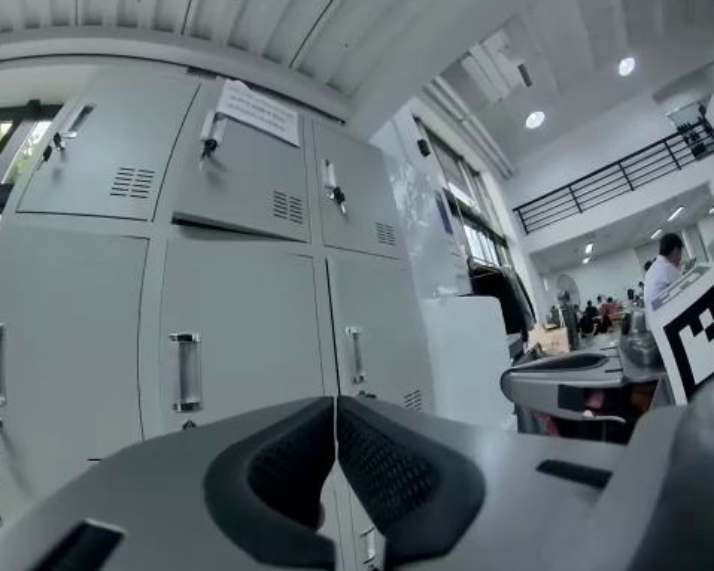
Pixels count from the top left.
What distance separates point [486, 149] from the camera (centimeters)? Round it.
Depth: 486 centimeters.
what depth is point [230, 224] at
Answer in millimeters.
Its depth is about 337 millimeters.
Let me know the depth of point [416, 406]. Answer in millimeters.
514 millimeters or so.
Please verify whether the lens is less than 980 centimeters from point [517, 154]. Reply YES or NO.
YES
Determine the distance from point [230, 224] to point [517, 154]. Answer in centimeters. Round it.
Estimated: 762 centimeters.
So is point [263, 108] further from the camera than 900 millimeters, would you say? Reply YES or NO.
NO
